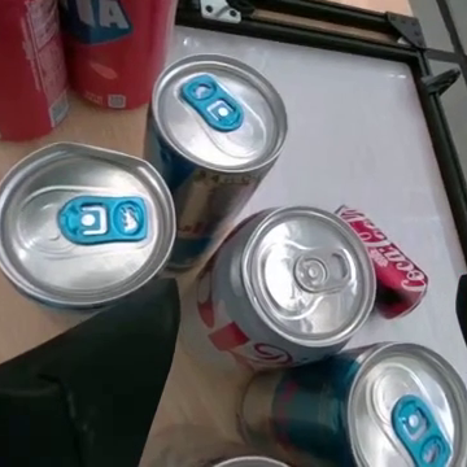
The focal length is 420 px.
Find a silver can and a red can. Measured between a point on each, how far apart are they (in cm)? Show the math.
Silver can: at (276, 304), depth ≈ 14.9 cm
Red can: at (9, 27), depth ≈ 18.0 cm
Difference across the image ≈ 16.2 cm
Depth difference = 18.0 − 14.9 = 3.1 cm
Straight-line distance = √(difference across the image² + depth difference²) = √(16.2² + 3.1²) = 16.5 cm
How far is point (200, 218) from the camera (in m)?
0.183
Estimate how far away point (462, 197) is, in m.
0.562
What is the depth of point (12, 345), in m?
0.219
